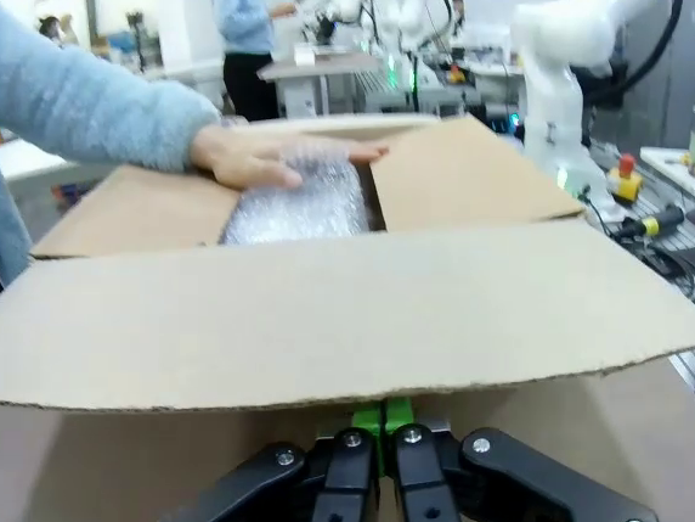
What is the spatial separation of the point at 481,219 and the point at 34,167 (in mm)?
1143

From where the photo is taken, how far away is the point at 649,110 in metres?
2.983

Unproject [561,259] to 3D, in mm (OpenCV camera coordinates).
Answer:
(101, -1, 191)

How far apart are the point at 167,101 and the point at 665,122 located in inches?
149.93

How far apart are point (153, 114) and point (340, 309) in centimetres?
32.2

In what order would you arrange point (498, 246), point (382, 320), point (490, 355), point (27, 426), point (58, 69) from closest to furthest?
1. point (490, 355)
2. point (382, 320)
3. point (498, 246)
4. point (27, 426)
5. point (58, 69)

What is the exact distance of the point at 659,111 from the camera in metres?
2.857

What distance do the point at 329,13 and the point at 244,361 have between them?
242.9cm

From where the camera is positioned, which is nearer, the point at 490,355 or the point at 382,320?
the point at 490,355

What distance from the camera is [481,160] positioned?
338mm

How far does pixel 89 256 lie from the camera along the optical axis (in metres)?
0.231

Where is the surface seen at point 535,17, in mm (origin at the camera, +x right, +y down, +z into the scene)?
(330, -430, 646)

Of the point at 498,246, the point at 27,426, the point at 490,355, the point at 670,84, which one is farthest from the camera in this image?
the point at 670,84

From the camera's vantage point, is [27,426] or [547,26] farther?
[547,26]

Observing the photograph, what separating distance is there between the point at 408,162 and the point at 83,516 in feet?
1.172

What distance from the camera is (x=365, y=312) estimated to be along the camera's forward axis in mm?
159

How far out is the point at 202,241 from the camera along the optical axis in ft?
0.896

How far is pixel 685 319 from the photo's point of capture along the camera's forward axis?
0.137 metres

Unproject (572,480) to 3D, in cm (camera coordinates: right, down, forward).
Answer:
(5.0, 4.8, 8.0)

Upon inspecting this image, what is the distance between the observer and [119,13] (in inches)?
171.01

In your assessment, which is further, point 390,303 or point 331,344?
point 390,303

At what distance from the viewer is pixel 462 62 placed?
2441 millimetres

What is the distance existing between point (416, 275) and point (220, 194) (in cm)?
23.2
